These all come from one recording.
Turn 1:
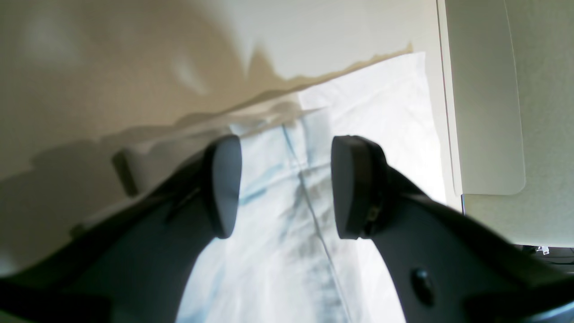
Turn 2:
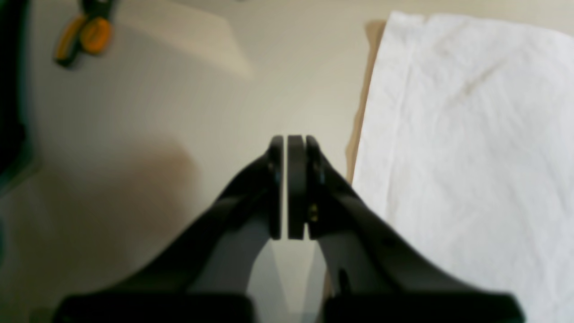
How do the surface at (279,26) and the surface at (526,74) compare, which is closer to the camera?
the surface at (526,74)
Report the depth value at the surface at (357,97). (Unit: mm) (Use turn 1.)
234 millimeters
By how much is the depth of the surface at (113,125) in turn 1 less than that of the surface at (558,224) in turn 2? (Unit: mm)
67 millimeters
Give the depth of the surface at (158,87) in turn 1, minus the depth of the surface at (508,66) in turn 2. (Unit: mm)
-91 millimeters
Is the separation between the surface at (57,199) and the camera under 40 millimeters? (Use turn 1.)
no
